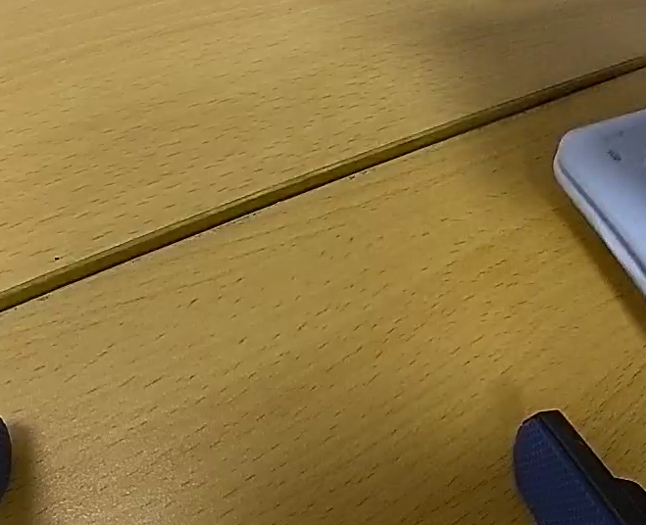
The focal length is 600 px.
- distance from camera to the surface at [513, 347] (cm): 14
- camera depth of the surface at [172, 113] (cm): 17
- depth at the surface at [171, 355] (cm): 13
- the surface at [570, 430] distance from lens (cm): 10
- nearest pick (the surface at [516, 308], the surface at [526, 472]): surface at [526, 472]
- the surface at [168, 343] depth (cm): 13
